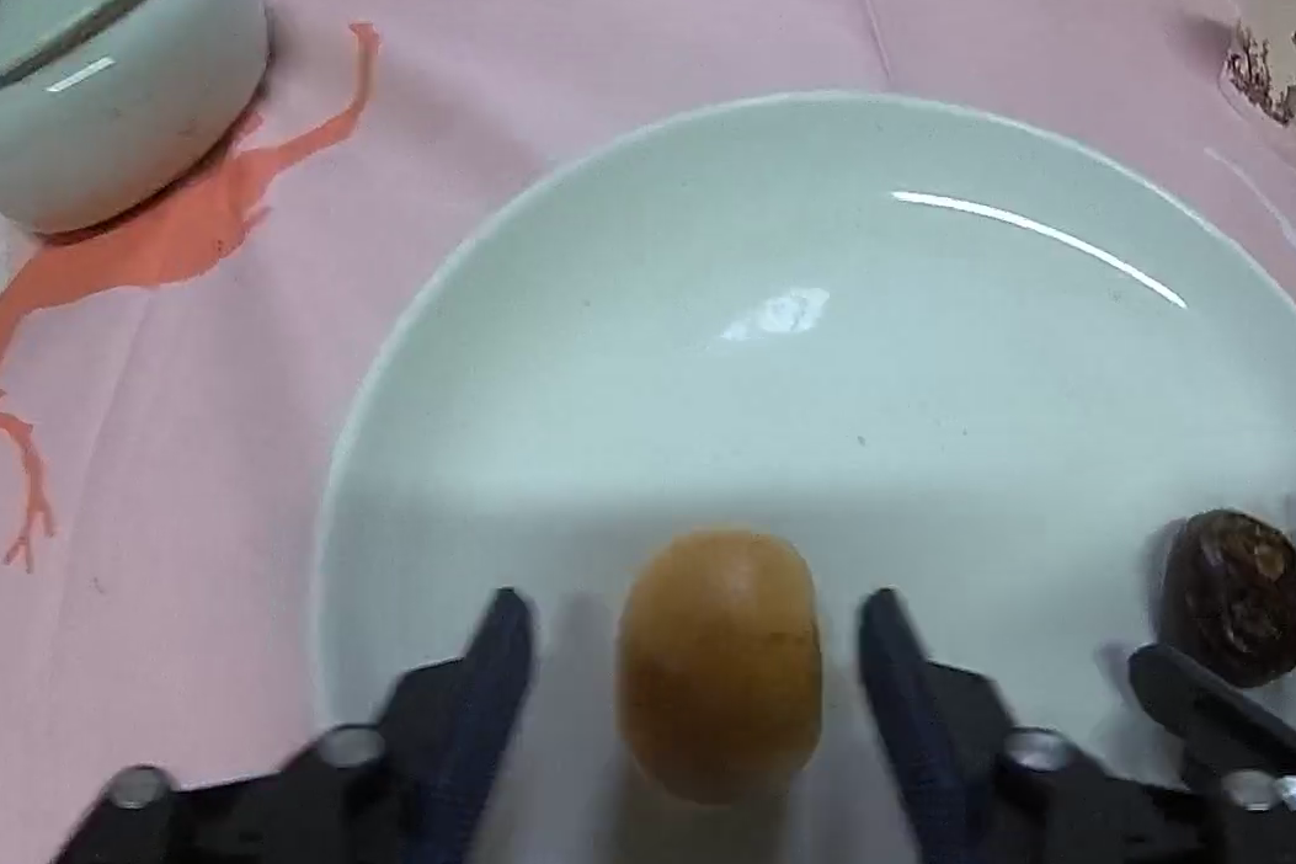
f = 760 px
Q1. If you cut the photo vertically between the paper cup and the brown round fruit at pixel x=715, y=636, would the brown round fruit at pixel x=715, y=636 be on the right-hand piece?
A1. no

Q2. If an editor dragged the two together until they overlapped, respecting occlusion by depth, which of the paper cup or the brown round fruit at pixel x=715, y=636 would get covered?
A2. the paper cup

Q3. Which direction, right or left from the camera's perspective, does the brown round fruit at pixel x=715, y=636 travel if someone pushes it directly away from the paper cup?
A3. left

Q4. Which way, right or left, is the wrong direction to pan the camera to centre the white oval dish at pixel x=121, y=53?
A4. right

Q5. Rotating the image by a half turn, which half holds the white oval dish at pixel x=121, y=53, left or right?
A5. right

Q6. If you ran a tape measure from the lens to each object, which of the brown round fruit at pixel x=715, y=636 or the paper cup would give the larger reading?
A6. the paper cup

